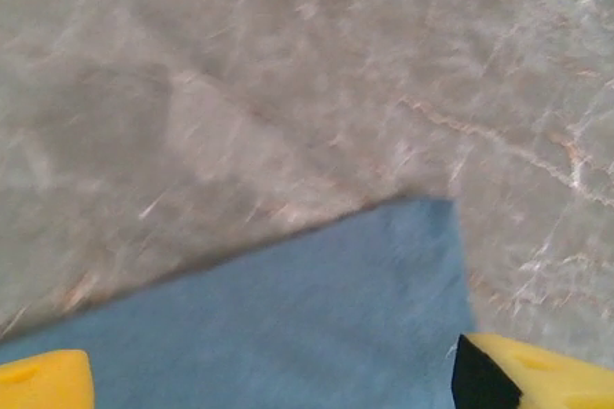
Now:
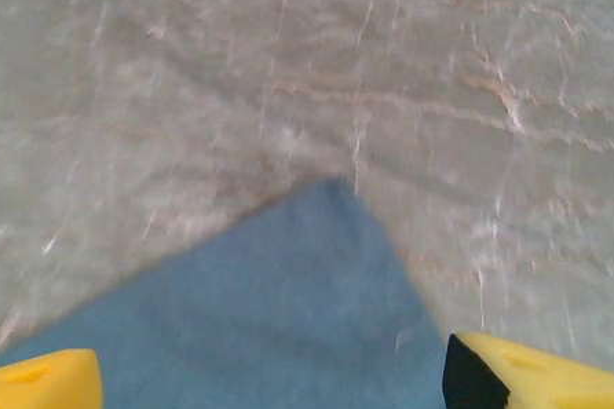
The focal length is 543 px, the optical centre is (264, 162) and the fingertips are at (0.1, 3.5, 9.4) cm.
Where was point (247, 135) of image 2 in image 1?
[365, 140]
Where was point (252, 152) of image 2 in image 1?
[367, 157]
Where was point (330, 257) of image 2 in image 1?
[412, 267]
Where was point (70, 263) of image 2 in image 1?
[165, 234]
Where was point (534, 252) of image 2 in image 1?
[559, 291]
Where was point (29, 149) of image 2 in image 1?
[145, 101]
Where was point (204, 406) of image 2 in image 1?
[267, 391]
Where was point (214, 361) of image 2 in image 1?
[288, 349]
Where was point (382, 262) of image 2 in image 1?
[452, 279]
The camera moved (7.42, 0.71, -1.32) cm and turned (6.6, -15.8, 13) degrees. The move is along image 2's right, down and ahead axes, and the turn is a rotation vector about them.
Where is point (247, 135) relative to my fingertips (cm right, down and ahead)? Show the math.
Same point in image 1: (365, 140)
Lens distortion: small
Without the rotation = (365, 140) rotated by (-6.6, 15.8, -13) degrees = (530, 161)
Disparity in x = 530 − 247 = 283 px
Pixels from centre = 530 − 264 = 266 px
Depth = (focal length × move right − pixels from centre × move ahead) ÷ disparity = (543 × 7.42 − 266 × (-1.32)) ÷ 283 = (4029.06 − (-351.12)) ÷ 283 = 4380.18 ÷ 283 = 15.5 cm
Right of the camera = (x − centre x) × depth ÷ focal length = (247 − 264) × 15.5 ÷ 543 = -0.5 cm
Down from the camera = (y − centre y) × depth ÷ focal length = (135 − 162) × 15.5 ÷ 543 = -0.8 cm
Offset = (right, down, depth) − fingertips = (-0.5, -0.8, 15.5) − (0.1, 3.5, 9.4) = (-0.6, -4.3, 6.1) cm
Is that point where the fingertips would close? no
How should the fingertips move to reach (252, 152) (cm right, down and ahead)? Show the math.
Same point in image 1: (367, 157)
Lens distortion: small
Without the rotation = (367, 157) rotated by (-6.6, 15.8, -13) degrees = (538, 179)
Disparity in x = 538 − 252 = 286 px
Pixels from centre = 538 − 264 = 274 px
Depth = (focal length × move right − pixels from centre × move ahead) ÷ disparity = (543 × 7.42 − 274 × (-1.32)) ÷ 286 = (4029.06 − (-361.68)) ÷ 286 = 4390.74 ÷ 286 = 15.4 cm
Right of the camera = (x − centre x) × depth ÷ focal length = (252 − 264) × 15.4 ÷ 543 = -0.3 cm
Down from the camera = (y − centre y) × depth ÷ focal length = (152 − 162) × 15.4 ÷ 543 = -0.3 cm
Offset = (right, down, depth) − fingertips = (-0.3, -0.3, 15.4) − (0.1, 3.5, 9.4) = (-0.4, -3.8, 6.0) cm
Is that point where the fingertips would close? no
